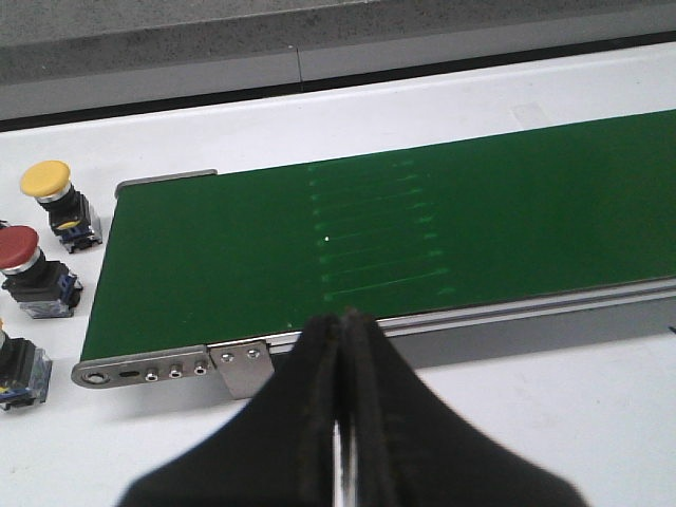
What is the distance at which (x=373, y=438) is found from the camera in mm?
70

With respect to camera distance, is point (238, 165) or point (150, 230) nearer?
point (150, 230)

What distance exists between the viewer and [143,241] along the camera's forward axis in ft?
1.19

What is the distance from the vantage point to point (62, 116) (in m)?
0.58

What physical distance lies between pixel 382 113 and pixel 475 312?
0.970 feet

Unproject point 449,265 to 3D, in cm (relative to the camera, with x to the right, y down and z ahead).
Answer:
(7.0, 2.3, 33.0)

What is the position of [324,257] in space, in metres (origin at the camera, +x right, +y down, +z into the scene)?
(-0.009, 0.018, 0.343)

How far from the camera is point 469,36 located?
0.56 metres

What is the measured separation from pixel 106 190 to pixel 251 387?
0.884 ft

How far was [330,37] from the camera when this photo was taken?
53.5 centimetres

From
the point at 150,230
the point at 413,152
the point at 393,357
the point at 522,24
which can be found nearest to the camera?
the point at 393,357

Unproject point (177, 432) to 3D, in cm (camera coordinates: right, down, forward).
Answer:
(-10.6, 13.3, 34.3)

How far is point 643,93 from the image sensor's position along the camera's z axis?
0.54m

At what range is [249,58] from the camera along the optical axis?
1.792ft

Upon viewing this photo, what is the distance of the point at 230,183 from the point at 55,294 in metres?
0.15

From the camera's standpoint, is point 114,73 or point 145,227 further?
point 114,73

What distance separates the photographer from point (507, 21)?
0.55 meters

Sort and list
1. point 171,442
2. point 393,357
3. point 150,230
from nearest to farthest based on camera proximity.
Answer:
point 393,357
point 171,442
point 150,230

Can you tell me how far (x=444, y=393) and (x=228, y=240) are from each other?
0.18m

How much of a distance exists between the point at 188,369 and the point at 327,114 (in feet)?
1.08

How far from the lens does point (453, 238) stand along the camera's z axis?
34.4cm

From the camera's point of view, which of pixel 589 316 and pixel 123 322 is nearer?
pixel 123 322

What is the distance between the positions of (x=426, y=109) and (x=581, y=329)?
0.28 meters
